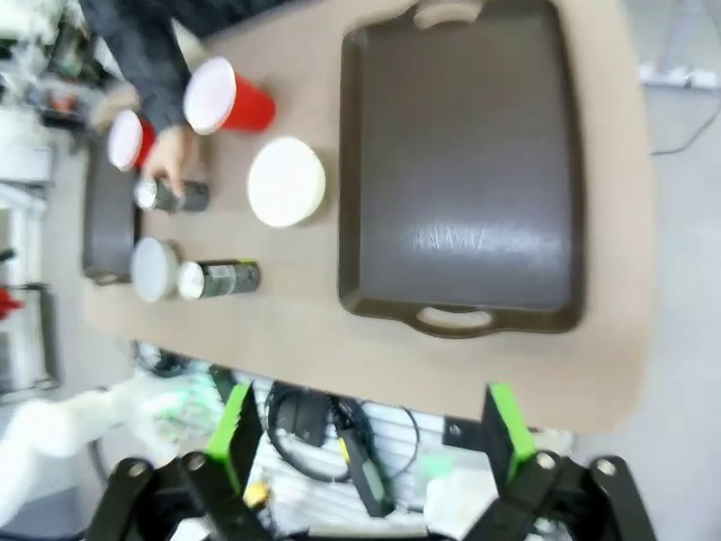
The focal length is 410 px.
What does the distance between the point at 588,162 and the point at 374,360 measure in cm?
34.5

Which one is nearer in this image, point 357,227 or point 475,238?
point 475,238

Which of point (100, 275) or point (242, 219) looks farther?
point (100, 275)

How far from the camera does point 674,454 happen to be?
0.882 metres

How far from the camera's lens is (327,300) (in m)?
0.537

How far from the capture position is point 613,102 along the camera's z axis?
0.356m

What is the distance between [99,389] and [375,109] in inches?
34.12

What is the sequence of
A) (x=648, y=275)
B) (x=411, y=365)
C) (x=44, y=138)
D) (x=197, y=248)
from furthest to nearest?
(x=44, y=138) > (x=197, y=248) > (x=411, y=365) > (x=648, y=275)

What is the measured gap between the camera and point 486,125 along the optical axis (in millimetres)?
425

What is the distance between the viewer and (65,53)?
1735 mm

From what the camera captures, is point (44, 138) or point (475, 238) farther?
point (44, 138)

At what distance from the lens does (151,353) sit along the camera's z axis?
2.986ft

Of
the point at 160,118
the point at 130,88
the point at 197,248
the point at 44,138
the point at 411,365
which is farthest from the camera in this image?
the point at 44,138

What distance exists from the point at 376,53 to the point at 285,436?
702 millimetres

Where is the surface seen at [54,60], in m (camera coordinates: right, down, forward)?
(-1.873, -1.318, 1.680)

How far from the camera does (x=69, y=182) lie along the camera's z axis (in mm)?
2609

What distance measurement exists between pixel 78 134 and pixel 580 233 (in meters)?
3.487

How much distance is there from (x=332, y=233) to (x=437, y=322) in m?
0.179

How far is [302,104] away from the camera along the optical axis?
1.779ft

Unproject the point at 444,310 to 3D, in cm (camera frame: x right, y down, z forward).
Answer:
(9.0, 3.5, 46.2)

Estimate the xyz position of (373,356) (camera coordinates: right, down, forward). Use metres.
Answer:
(0.009, 0.097, 0.510)

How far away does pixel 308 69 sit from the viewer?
0.534 metres

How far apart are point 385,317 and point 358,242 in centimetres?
10.1
